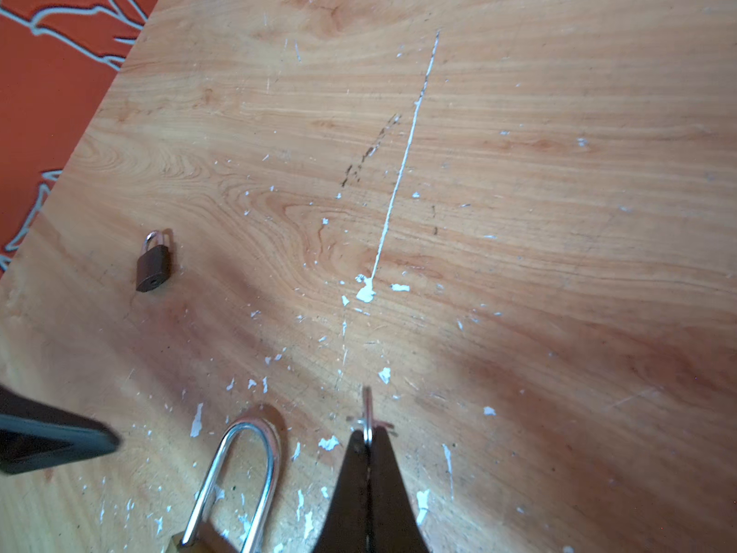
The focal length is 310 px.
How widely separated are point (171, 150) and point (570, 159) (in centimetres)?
36.7

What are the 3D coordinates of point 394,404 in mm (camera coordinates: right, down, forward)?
(13, 59, 154)

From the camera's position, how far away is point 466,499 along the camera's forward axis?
13.1cm

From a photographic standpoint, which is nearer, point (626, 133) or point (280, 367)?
point (626, 133)

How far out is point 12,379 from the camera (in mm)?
339

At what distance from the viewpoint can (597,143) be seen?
0.477 feet

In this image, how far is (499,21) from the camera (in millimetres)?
189

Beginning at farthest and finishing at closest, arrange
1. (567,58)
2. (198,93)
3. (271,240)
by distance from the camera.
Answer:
(198,93)
(271,240)
(567,58)

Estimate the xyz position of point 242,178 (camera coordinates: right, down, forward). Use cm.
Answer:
(-10.7, -7.8, 26.1)

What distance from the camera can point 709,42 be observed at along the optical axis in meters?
0.14

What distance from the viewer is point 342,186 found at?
20.8cm

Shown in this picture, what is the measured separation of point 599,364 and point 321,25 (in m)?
0.32

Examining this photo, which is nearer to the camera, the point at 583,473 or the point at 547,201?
the point at 583,473

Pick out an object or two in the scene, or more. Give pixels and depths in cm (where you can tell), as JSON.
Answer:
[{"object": "small dark padlock", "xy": [154, 267], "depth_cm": 26.2}, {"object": "small silver key", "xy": [368, 407]}]

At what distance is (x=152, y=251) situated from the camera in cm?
27.0

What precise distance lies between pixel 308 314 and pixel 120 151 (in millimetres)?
378

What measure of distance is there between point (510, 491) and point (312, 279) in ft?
0.46

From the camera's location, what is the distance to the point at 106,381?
0.864ft
